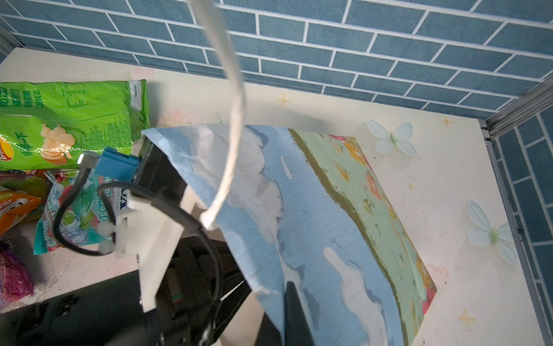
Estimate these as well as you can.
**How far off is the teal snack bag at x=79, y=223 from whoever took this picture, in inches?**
11.3

